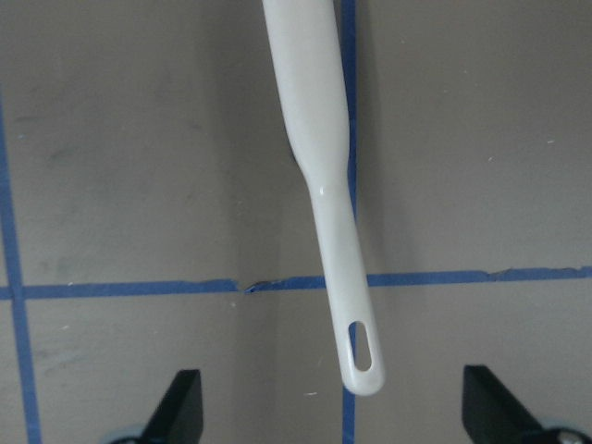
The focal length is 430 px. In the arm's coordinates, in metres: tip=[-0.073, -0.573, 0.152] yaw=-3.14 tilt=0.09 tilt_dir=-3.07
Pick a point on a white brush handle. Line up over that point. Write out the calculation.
White brush handle: at (301, 25)
Where the gripper would land: (296, 282)
Gap right in the image: about 0.000 m
Gap up in the image: about 0.161 m
Image right, in the arm's axes = (cos(yaw), sin(yaw)) = (cos(-3.14), sin(-3.14)) = (-1.000, -0.002)
Image up, in the arm's axes = (-sin(yaw), cos(yaw)) = (0.002, -1.000)
Move = gap right * image right + gap up * image up = 0.000 * (-1.000, -0.002) + 0.161 * (0.002, -1.000) = (0.000, -0.161) m
Goal = tip + move = (-0.073, -0.573) + (0.000, -0.161) = (-0.073, -0.734) m
Length of the move = sqrt(0.000^2 + (-0.161)^2) = 0.161 m
Lined up already (within 0.02 m)? 0.161 >= 0.02, so no
